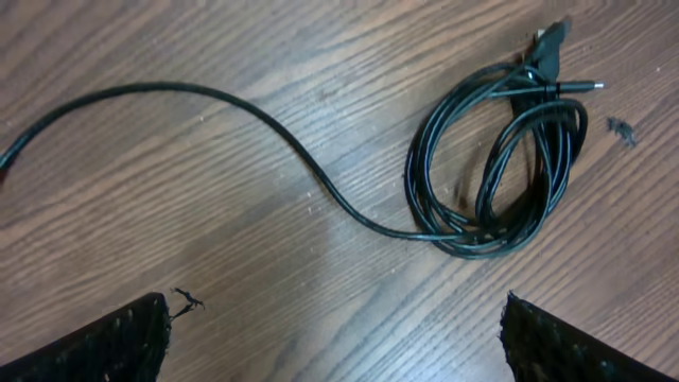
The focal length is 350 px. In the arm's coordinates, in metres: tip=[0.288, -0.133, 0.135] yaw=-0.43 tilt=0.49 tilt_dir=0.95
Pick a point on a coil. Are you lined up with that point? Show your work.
Coil: pixel (499, 159)
Going straight down, the gripper lands at: (317, 244)
Gap right in the picture ≈ 0.104 m
Gap up in the picture ≈ 0.056 m
Picture right, in the arm's axes = (cos(yaw), sin(yaw)) = (cos(-0.43), sin(-0.43)) = (0.909, -0.417)
Picture up, in the arm's axes = (-sin(yaw), cos(yaw)) = (0.417, 0.909)
Move = gap right × picture right + gap up × picture up = 0.104 × (0.909, -0.417) + 0.056 × (0.417, 0.909) = (0.118, 0.008) m
Goal = tip + move = (0.288, -0.133) + (0.118, 0.008) = (0.406, -0.125) m
Distance to move = √(0.118² + 0.008²) = 0.118 m
Lined up (within 0.02 m)? 0.118 ≥ 0.02, so no
